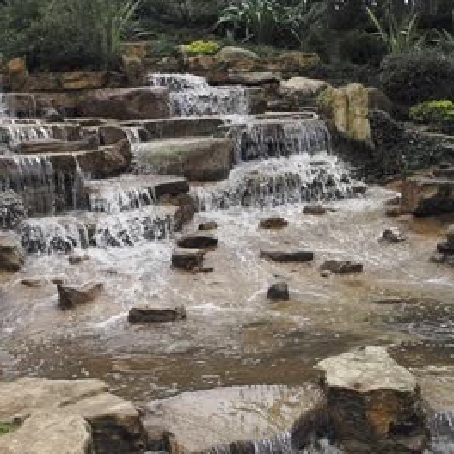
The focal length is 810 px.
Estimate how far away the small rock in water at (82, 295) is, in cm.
714.6
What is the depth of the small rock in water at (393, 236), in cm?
918.0
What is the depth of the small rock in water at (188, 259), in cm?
814.8
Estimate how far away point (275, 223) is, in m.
9.625
